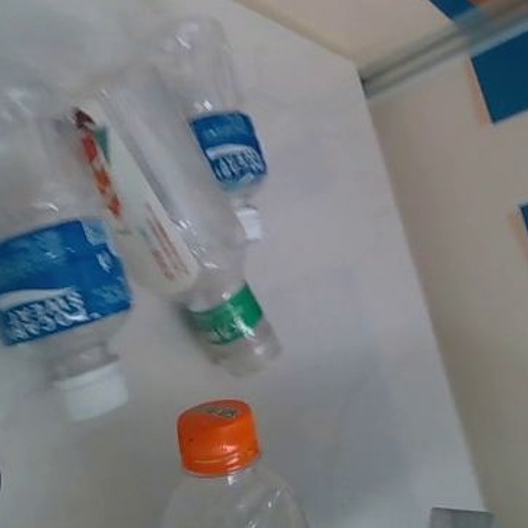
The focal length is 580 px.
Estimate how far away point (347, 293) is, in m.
0.566
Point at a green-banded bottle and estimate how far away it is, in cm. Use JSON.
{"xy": [174, 234], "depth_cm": 32.4}
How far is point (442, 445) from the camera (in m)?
0.632
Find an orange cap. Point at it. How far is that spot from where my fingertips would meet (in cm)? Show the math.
Where the fingertips would meet: pixel (278, 453), depth ~ 9.4 cm
Orange cap: pixel (216, 435), depth ~ 21.2 cm
Ahead = object depth - fingertip depth = 21.2 - 9.4 = 11.8 cm
Right of the fingertips ~ -2.1 cm
Down from the fingertips ~ 3.8 cm
Straight-line distance = sqrt(ahead**2 + right**2 + down**2) = sqrt(11.8**2 + (-2.1)**2 + 3.8**2) = 12.6 cm
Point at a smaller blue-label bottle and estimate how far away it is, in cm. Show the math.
Location: (218, 132)
Opposite edges: (182, 21), (251, 241)
Size in the image = sqrt((251 - 182)**2 + (241 - 21)**2) = 231 px
Actual size ~ 15.7 cm
Depth = focal length * actual size / size in the image = 580 * 15.7 / 231 = 39.4 cm
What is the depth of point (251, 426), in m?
0.222
